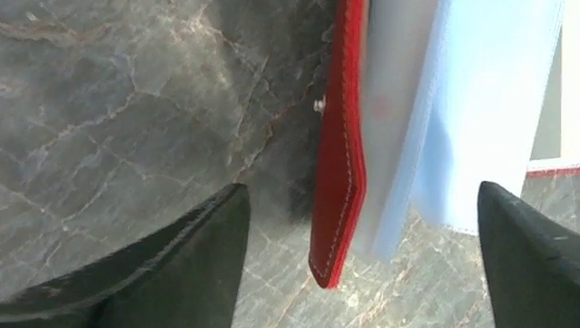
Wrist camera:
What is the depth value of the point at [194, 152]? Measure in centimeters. 16.0
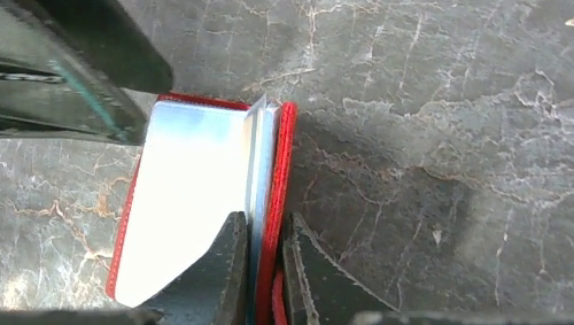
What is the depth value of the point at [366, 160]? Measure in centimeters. 18.0
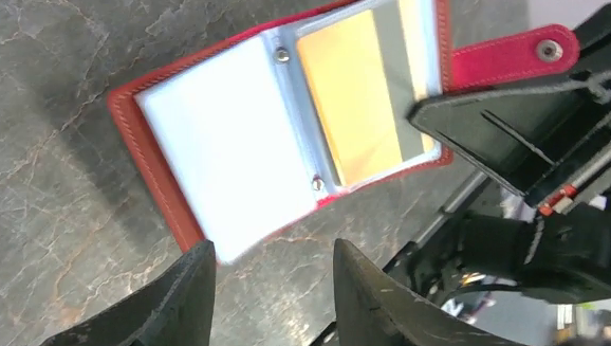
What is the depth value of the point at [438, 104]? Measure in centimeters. 22.7
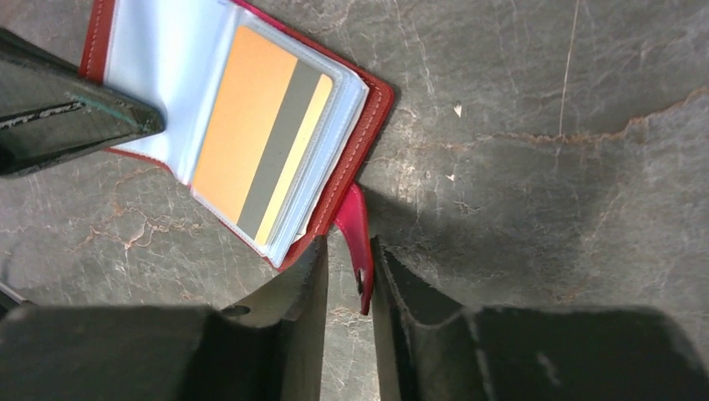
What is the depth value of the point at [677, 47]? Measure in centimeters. 9.7
